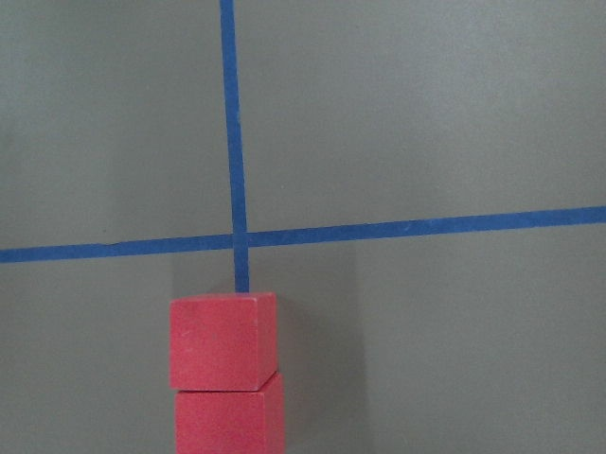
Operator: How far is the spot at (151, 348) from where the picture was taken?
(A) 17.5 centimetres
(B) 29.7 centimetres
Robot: (B)
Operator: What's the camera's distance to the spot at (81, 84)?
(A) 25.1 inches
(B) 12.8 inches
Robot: (B)
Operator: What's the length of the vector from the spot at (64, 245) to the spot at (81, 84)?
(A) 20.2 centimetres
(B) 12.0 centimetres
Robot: (B)
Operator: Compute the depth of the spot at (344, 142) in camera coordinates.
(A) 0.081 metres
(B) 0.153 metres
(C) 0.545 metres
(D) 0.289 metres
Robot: (D)
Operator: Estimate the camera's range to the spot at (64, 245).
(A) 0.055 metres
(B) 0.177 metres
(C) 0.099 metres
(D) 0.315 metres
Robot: (D)
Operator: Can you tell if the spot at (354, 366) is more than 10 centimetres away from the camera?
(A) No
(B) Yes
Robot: (B)
